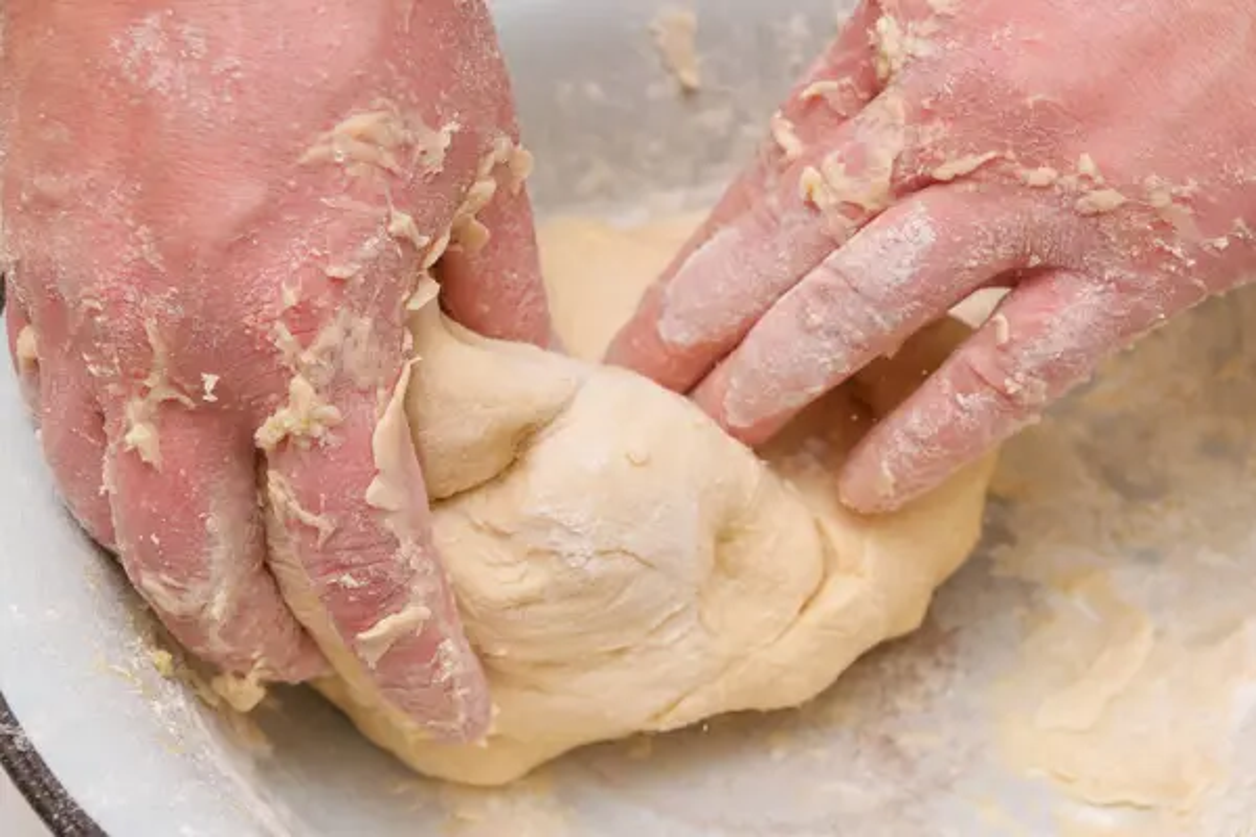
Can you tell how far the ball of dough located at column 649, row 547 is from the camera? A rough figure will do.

474 millimeters from the camera.

